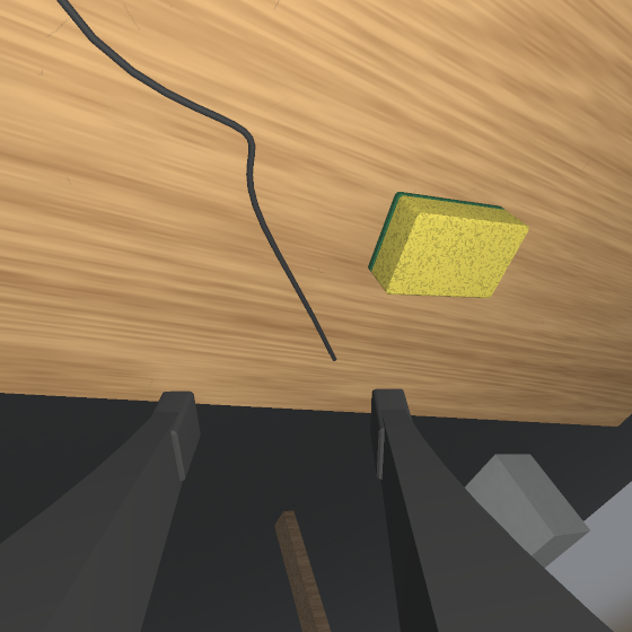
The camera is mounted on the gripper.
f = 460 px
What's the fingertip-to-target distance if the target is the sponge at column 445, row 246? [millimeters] 246 millimeters
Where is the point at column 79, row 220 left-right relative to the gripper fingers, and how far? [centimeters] 13.2 centimeters left
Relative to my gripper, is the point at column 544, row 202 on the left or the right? right
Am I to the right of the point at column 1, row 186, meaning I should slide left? yes
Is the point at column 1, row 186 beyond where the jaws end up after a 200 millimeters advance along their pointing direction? no
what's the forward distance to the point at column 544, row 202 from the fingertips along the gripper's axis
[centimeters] 29.4 centimeters
